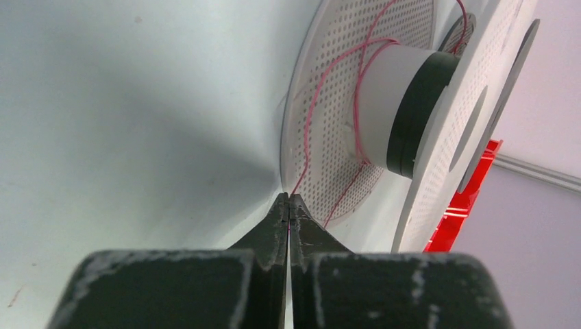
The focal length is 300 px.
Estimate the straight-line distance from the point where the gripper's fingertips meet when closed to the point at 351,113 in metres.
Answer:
0.073

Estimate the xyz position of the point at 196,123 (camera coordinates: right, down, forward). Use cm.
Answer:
(-3.2, -1.4, 10.0)

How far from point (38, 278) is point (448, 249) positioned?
27.71 inches

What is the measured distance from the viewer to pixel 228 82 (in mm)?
104

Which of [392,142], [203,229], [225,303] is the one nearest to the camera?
[225,303]

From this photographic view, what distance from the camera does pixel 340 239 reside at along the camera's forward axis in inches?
10.42

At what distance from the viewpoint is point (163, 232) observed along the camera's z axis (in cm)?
10.5

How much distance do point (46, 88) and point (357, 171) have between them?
0.201 m

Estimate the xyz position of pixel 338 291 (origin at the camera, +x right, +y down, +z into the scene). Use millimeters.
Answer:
(5, 14, 32)

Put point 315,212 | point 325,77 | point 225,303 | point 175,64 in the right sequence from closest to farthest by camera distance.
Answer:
point 225,303 → point 175,64 → point 325,77 → point 315,212

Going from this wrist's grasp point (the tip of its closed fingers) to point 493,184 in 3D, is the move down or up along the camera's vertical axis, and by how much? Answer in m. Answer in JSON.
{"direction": "down", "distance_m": 0.039}

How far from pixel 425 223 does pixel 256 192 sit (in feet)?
0.324

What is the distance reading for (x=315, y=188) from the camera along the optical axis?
0.609 ft

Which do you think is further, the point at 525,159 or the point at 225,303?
the point at 525,159

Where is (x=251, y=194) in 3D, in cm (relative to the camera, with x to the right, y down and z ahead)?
(-1.9, 1.4, 13.9)

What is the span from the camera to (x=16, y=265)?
0.239ft

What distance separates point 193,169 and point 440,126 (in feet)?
0.284

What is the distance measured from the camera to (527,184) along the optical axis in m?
0.814

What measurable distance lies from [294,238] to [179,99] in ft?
0.184

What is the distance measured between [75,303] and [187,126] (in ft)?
0.238

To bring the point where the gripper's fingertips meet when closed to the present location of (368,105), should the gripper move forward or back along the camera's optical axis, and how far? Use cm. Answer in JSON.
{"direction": "forward", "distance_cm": 2.6}

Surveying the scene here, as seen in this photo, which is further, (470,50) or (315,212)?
(315,212)

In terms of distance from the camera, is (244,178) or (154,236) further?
(244,178)

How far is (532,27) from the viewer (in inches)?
11.00

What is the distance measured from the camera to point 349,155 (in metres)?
0.211

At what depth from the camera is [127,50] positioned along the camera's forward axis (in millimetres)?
75

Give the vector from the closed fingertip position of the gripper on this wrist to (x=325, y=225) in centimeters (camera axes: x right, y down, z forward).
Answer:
(2.6, 2.6, 7.0)
